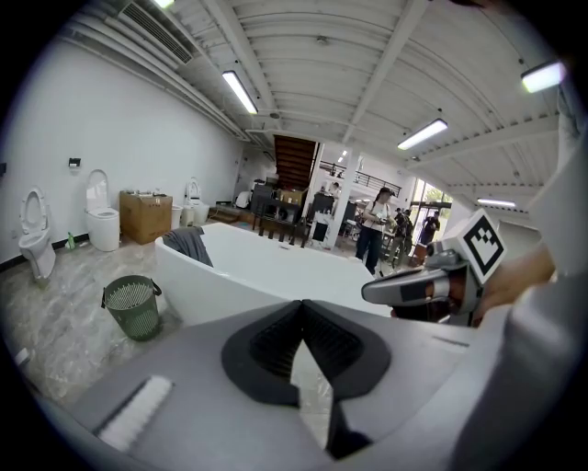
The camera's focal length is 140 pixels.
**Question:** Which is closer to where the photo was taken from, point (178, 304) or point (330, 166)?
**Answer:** point (178, 304)

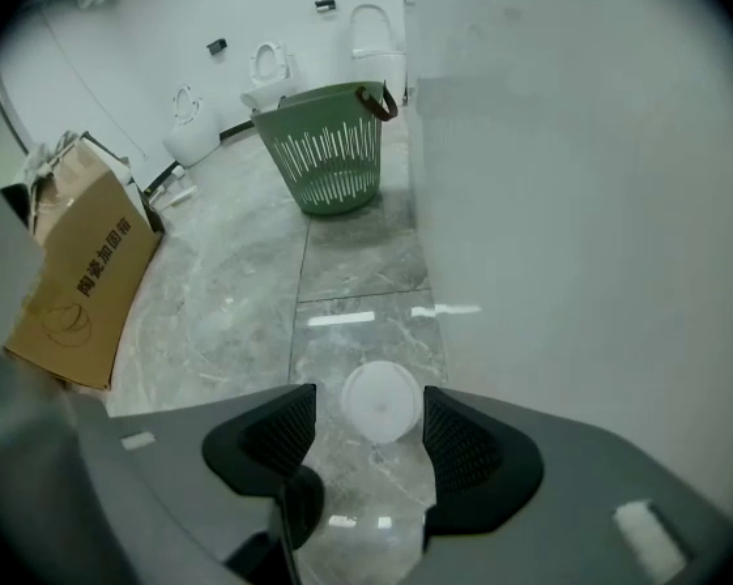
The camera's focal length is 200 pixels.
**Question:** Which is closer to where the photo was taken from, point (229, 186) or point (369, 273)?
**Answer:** point (369, 273)

